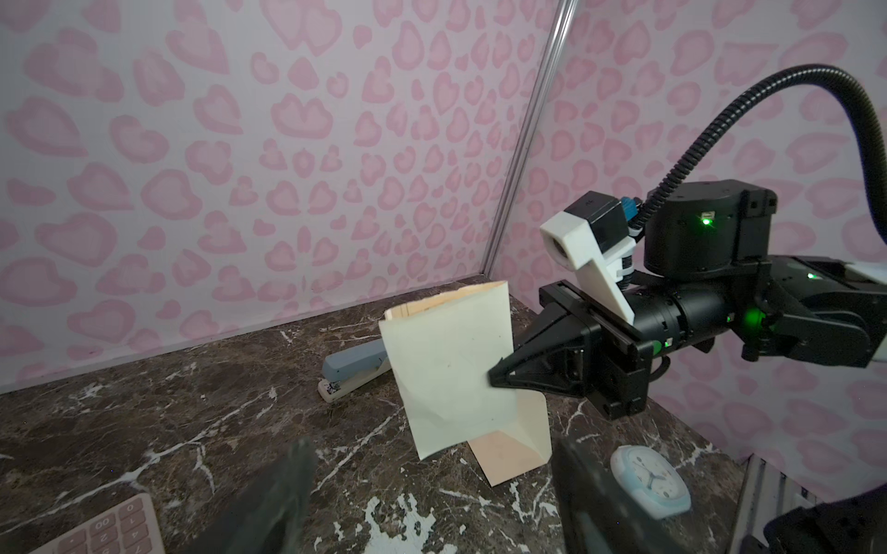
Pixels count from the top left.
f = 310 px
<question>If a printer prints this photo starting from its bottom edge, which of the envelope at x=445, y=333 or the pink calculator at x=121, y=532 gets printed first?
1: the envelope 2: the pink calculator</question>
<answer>2</answer>
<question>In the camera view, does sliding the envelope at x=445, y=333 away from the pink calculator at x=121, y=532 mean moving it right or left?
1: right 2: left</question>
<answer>1</answer>
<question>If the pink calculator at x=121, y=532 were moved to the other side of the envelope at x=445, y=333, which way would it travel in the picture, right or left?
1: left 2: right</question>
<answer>2</answer>
